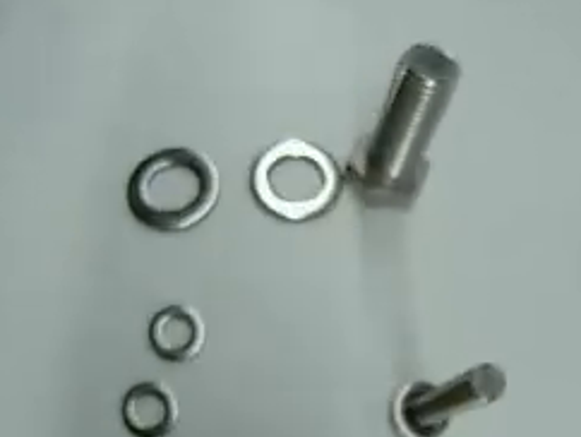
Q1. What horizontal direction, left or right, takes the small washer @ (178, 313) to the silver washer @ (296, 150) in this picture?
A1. Right.

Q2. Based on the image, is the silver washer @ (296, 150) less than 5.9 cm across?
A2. Yes.

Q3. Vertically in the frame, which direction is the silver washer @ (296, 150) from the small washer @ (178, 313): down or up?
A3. Up.

